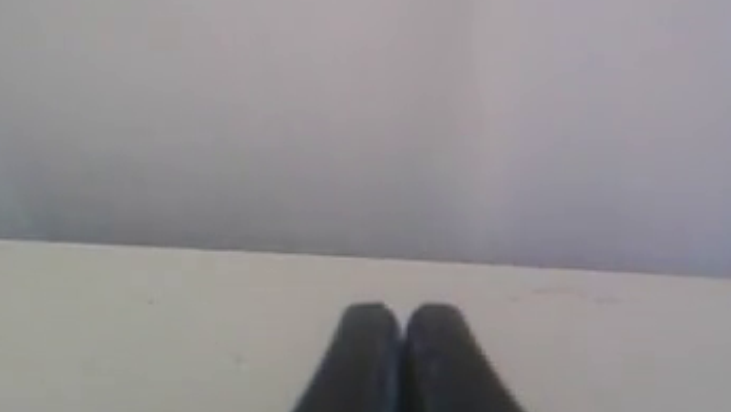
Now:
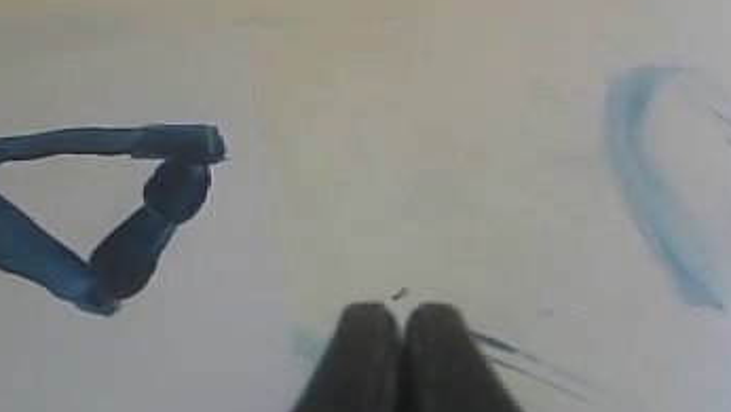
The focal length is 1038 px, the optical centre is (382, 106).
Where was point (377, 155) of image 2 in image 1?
out of view
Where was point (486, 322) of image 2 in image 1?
out of view
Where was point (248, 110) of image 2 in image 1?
out of view
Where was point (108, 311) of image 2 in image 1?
out of view
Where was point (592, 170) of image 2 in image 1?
out of view
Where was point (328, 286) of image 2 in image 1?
out of view
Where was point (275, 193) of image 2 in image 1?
out of view
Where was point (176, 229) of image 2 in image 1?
out of view
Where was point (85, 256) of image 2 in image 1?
out of view
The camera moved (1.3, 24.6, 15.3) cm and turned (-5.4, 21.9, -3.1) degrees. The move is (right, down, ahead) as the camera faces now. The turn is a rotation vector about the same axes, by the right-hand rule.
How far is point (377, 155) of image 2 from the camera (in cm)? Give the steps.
In image 1: out of view, so can't triangulate
Estimated depth ~ 41.9 cm
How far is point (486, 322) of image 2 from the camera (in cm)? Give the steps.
In image 1: out of view, so can't triangulate
Estimated depth ~ 34.8 cm
